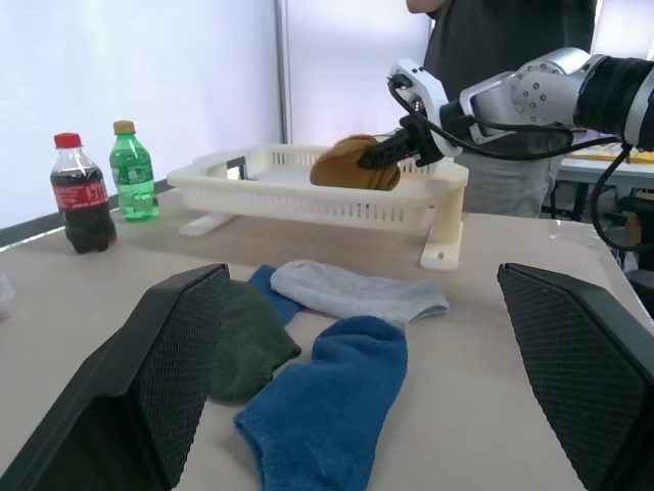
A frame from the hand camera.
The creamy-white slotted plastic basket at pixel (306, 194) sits 0.444 m from the camera.
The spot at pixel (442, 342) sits 0.343 m from the camera.
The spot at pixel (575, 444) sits 0.072 m from the camera.
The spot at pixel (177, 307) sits 0.072 m from the camera.
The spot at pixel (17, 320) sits 0.393 m from the camera.
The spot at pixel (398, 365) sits 0.293 m from the camera.
